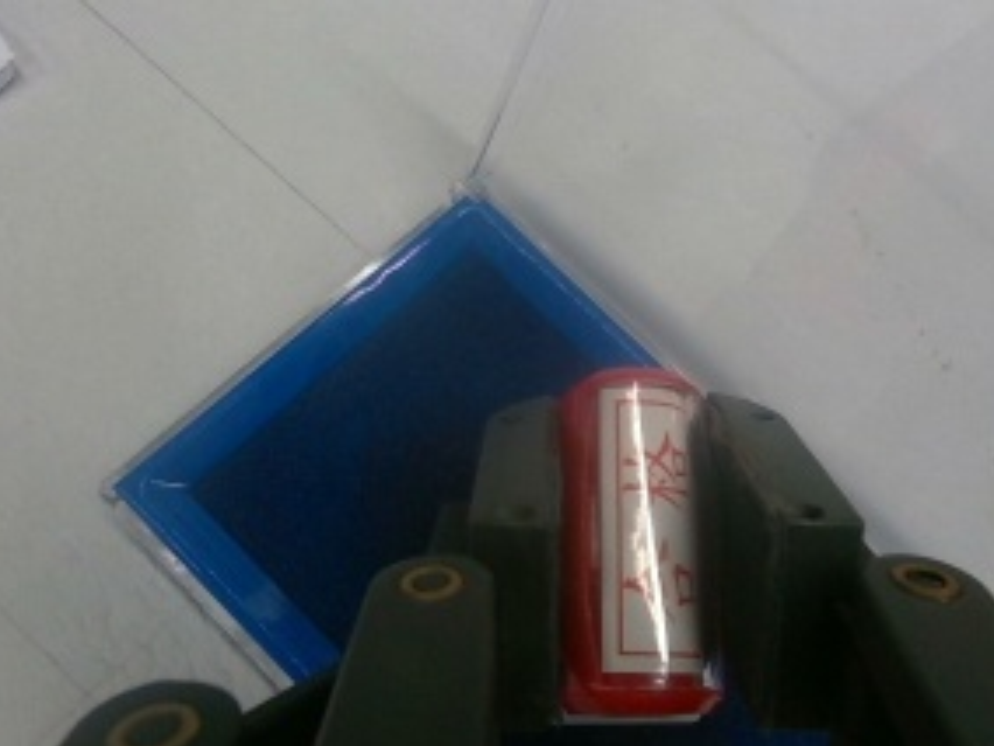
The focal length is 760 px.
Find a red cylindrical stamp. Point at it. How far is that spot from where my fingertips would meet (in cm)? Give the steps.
Where the fingertips would meet: pixel (622, 463), depth: about 11.2 cm
Red cylindrical stamp: pixel (631, 576), depth: about 8.4 cm
Ahead = object depth - fingertip depth = 8.4 - 11.2 = -2.8 cm
Right of the fingertips: about -0.1 cm
Down from the fingertips: about 1.1 cm
Total distance = sqrt(ahead^2 + right^2 + down^2) = sqrt((-2.8)^2 + (-0.1)^2 + 1.1^2) = 3.0 cm
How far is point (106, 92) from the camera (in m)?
0.160
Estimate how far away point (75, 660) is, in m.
0.130
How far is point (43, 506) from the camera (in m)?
0.136
